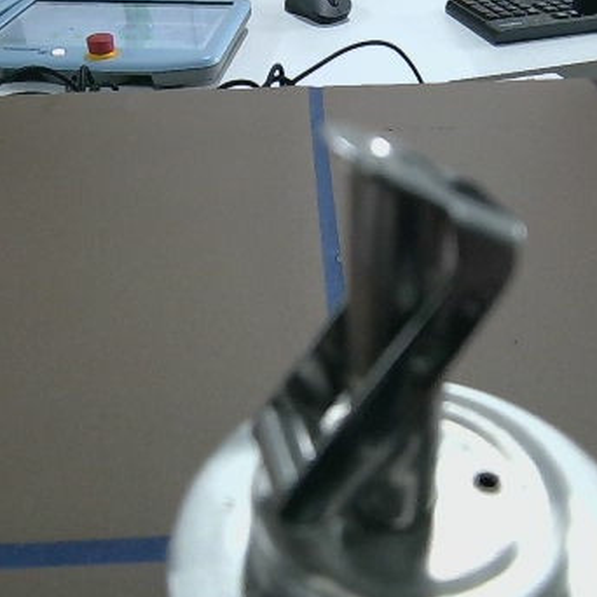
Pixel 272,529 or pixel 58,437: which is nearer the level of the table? Pixel 58,437 is lower.
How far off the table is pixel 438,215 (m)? It's 0.160 metres up.
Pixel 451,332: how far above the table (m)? Its height is 0.136 metres.
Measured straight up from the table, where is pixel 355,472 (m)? It's 0.104 metres up.
